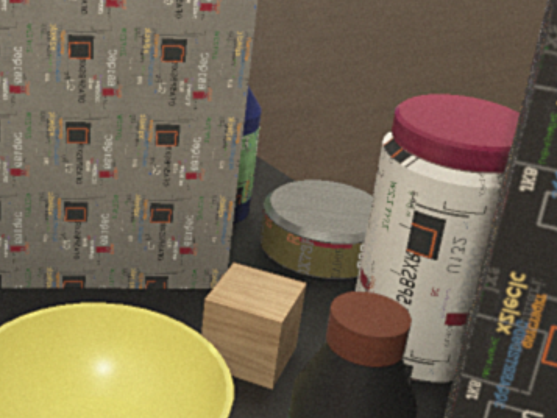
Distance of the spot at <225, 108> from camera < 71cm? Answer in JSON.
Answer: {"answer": true}
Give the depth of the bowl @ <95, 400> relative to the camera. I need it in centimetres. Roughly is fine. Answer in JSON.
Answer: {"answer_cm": 49}
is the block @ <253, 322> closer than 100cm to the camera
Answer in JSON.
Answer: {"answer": true}
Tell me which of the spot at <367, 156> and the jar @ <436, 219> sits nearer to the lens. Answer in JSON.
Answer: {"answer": "jar @ <436, 219>"}
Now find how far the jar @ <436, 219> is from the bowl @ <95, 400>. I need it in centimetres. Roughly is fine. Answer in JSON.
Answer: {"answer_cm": 20}
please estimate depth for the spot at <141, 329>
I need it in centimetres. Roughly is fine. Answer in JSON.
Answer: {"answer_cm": 50}
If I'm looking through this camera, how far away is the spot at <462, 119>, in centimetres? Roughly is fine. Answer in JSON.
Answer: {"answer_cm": 51}
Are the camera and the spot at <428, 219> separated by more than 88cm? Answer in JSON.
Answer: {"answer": false}
